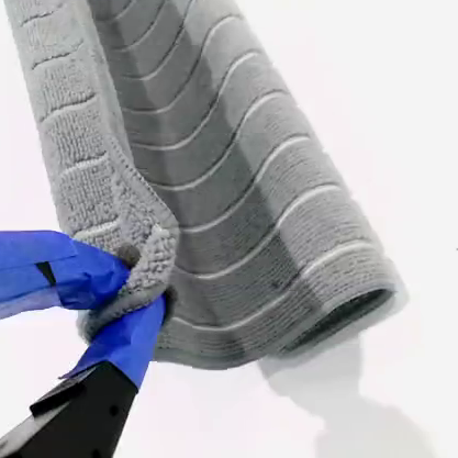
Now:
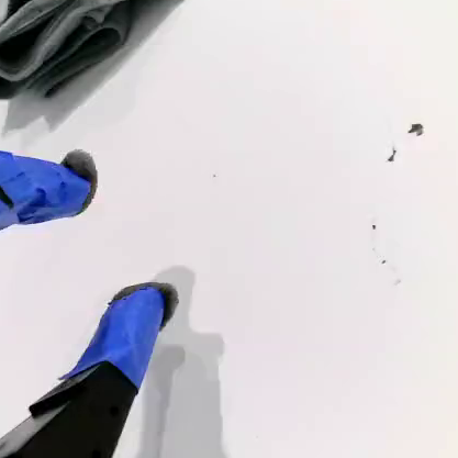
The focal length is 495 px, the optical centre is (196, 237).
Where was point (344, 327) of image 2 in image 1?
out of view
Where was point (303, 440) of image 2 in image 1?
out of view
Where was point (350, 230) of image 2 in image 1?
out of view
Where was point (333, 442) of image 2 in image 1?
out of view
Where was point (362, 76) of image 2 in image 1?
out of view
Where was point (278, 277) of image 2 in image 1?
out of view
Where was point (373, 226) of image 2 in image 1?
out of view
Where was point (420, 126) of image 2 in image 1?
out of view
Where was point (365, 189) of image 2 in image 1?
out of view
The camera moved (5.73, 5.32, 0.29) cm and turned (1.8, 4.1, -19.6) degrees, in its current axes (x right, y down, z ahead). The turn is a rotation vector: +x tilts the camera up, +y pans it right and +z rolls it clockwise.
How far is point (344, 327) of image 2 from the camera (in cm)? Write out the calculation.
Same point in image 1: out of view, so can't triangulate
Estimated depth ≈ 12.7 cm
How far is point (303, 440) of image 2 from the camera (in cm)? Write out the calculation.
Same point in image 1: out of view, so can't triangulate
Estimated depth ≈ 12.5 cm
